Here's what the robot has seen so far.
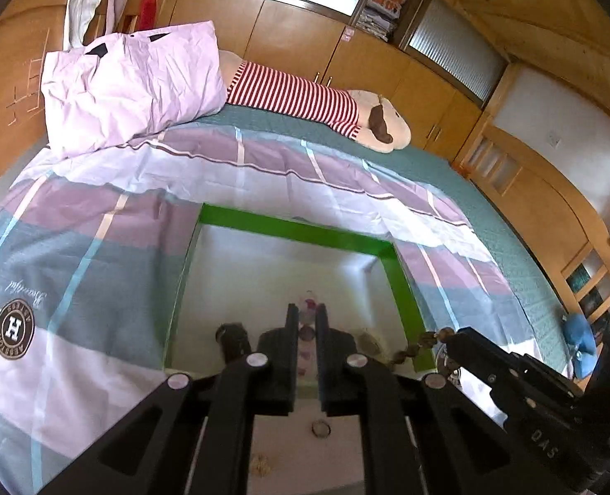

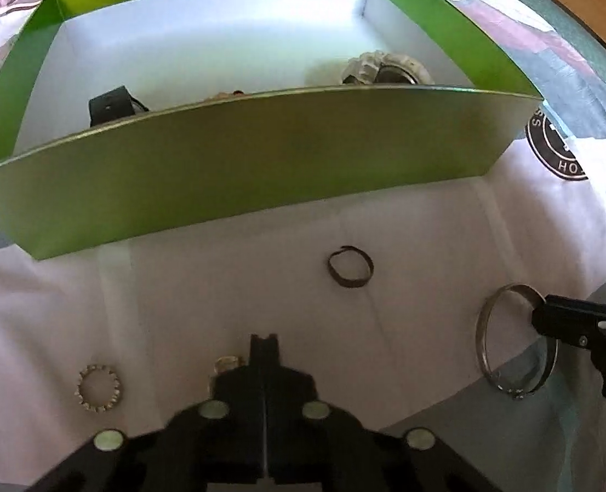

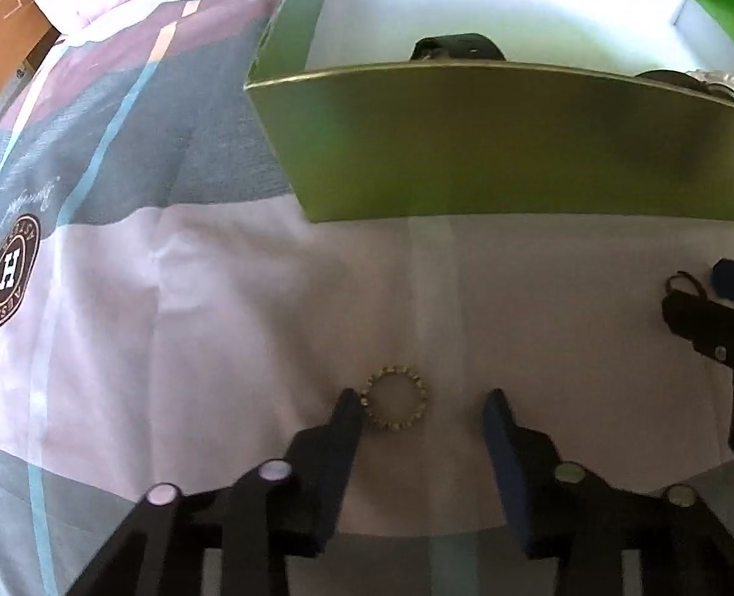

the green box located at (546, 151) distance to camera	0.11 meters
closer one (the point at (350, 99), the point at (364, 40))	The point at (350, 99)
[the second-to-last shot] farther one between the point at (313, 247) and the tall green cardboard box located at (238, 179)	The point at (313, 247)
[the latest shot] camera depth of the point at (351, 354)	0.13 meters
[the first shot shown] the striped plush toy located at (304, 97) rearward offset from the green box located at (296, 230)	0.52 meters
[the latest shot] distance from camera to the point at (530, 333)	0.12 meters
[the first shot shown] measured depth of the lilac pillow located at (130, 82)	0.36 meters
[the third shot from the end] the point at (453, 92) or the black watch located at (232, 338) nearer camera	The black watch located at (232, 338)
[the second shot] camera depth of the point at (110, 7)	0.18 meters
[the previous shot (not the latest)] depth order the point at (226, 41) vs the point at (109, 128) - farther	The point at (226, 41)
